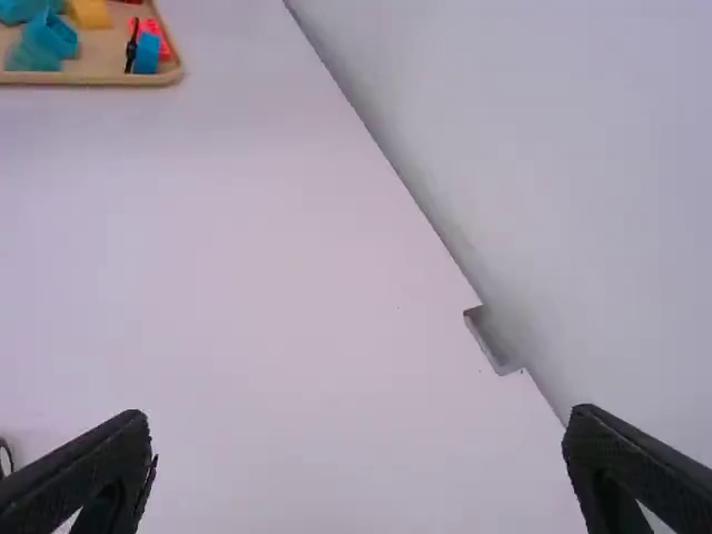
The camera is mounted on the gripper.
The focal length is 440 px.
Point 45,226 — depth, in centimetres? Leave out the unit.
31.7
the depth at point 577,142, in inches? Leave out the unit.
13.1
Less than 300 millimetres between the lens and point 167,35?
No
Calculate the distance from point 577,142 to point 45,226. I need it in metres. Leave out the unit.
0.404
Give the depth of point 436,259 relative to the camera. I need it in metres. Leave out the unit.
0.424
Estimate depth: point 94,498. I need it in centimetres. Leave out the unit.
8.0
